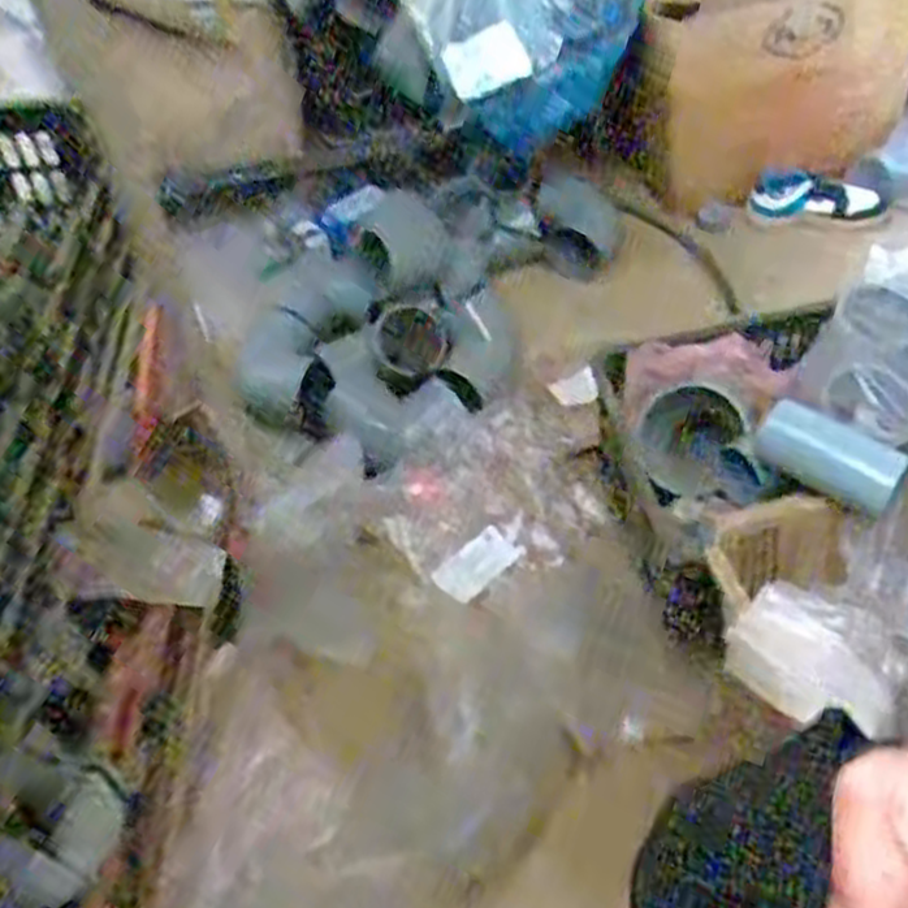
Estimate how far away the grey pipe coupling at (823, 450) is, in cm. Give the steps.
Opposite edges: (760, 422), (897, 491)
Actual size ≈ 14.2 cm
Apparent size = √((897 - 760)² + (491 - 422)²) = 153 px
Focal length ≈ 1000 px
Depth = focal length · actual size / apparent size = 1000 · 14.2 / 153 = 92.8 cm
